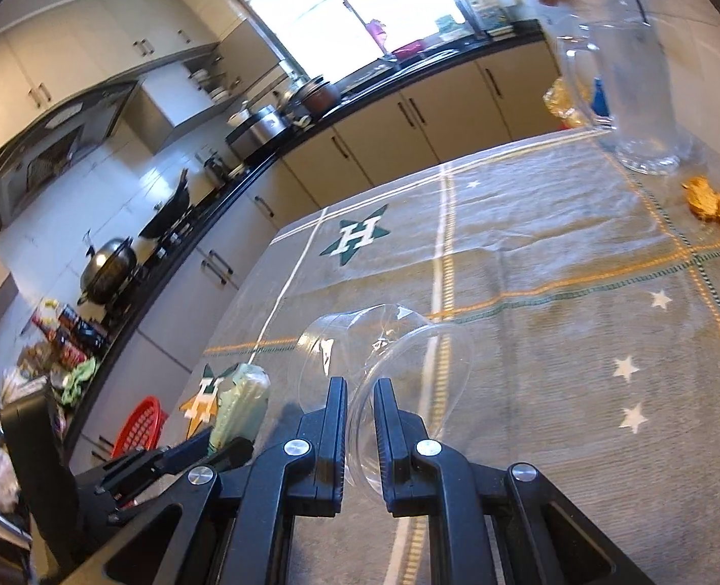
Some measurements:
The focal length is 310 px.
Q1. So how far away from us is the black countertop located at (236, 189) in this picture? Use cm.
A1. 125

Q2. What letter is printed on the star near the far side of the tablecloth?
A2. It is a white letter H on a dark green star.

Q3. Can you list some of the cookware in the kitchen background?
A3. Pots, a lidded metal pan and a black frying pan

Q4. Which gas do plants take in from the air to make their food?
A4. Carbon dioxide

Q5. How long would a straight line from the black countertop located at (236, 189) to pixel (303, 229) be? Use cm.
A5. 93

Q6. What is the true 3D distance from pixel (111, 296) to pixel (305, 236)? Use cm.
A6. 102

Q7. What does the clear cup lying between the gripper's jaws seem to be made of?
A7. Transparent plastic

